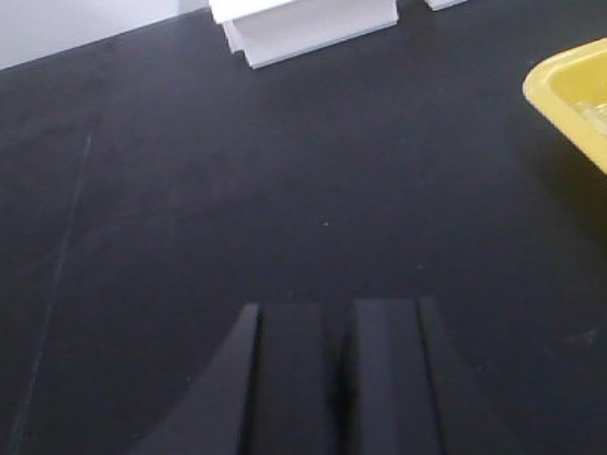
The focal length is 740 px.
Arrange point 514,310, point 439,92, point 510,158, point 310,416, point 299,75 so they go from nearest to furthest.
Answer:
point 310,416 < point 514,310 < point 510,158 < point 439,92 < point 299,75

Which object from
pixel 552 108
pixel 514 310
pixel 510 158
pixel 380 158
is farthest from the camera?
pixel 380 158

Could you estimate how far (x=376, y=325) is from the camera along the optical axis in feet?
0.35

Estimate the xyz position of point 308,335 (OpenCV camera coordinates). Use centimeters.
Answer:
(0.1, 1.5, 10.4)

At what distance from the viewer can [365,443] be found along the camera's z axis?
0.274 feet

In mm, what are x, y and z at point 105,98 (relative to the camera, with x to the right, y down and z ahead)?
(-174, -114, 656)

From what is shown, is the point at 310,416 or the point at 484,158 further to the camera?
the point at 484,158

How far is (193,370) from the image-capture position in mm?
355

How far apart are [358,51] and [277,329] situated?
50.6cm

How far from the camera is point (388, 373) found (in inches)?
3.79

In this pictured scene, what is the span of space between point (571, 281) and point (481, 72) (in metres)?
0.22

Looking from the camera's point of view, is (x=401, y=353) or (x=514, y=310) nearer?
(x=401, y=353)

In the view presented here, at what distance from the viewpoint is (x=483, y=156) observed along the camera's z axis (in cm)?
42.2

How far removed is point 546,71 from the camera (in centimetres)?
41.4

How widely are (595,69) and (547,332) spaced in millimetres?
183

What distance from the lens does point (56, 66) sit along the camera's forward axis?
75.9 cm

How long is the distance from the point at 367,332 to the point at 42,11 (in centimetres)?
75.9

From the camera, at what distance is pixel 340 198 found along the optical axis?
16.97 inches

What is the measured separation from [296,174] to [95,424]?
191 millimetres

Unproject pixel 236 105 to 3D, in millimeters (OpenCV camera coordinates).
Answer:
(-52, -94, 571)

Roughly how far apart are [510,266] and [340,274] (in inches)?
3.34

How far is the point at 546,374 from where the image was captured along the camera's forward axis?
0.29m

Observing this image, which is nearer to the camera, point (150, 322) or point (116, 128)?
point (150, 322)
